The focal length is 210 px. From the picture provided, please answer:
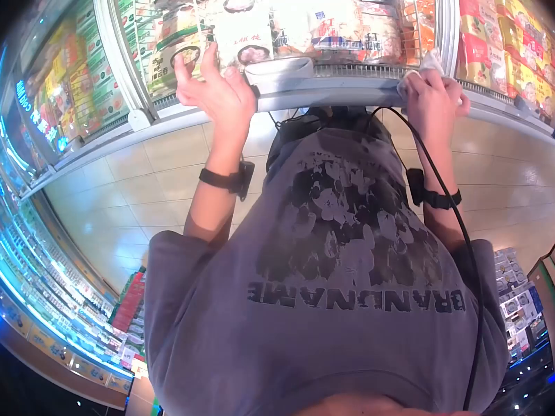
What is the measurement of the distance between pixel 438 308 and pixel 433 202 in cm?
20.4

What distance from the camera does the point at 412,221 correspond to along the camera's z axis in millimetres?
253

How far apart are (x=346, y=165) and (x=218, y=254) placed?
0.889ft

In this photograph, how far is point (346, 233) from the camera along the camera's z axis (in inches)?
9.31

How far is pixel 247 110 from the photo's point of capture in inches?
12.43

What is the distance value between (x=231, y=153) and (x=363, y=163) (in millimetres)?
250

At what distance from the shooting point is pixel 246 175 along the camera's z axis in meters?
0.414

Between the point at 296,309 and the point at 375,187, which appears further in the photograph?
the point at 375,187

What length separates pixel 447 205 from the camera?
260mm

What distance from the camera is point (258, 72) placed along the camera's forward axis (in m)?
0.294

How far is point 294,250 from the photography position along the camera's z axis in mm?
222

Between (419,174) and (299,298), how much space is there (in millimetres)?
311

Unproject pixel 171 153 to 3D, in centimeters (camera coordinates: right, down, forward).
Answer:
(-97.2, -50.1, 173.2)

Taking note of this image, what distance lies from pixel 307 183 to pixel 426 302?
229mm

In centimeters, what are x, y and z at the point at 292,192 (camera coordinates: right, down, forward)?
(2.1, -2.2, 30.4)

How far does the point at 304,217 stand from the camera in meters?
0.260

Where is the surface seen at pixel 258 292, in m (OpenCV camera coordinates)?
(-0.018, 0.081, 0.192)

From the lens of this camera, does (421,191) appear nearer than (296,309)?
No

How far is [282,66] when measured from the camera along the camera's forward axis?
282 millimetres

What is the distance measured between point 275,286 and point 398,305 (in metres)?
0.119
